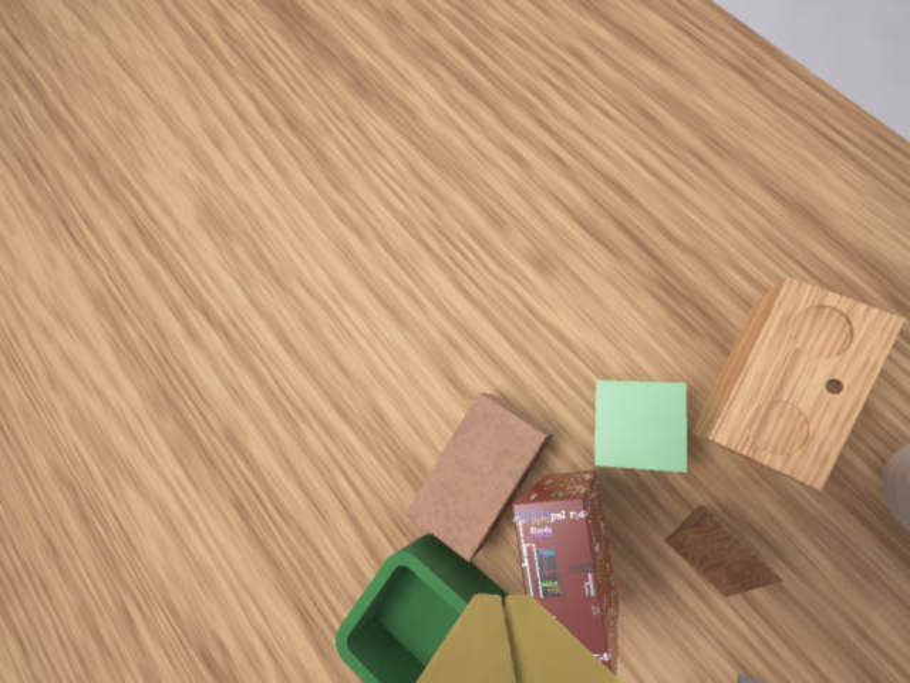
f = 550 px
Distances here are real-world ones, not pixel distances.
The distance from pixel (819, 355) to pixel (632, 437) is 10 centimeters.
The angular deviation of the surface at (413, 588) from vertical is 90 deg.
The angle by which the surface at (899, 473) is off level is 85 deg.
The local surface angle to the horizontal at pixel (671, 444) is 0 deg.
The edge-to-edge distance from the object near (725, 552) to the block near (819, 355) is 4 centimeters.
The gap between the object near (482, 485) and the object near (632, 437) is 3 centimeters.
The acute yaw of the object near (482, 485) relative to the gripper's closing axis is 58 deg.
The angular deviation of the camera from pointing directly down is 18 deg.
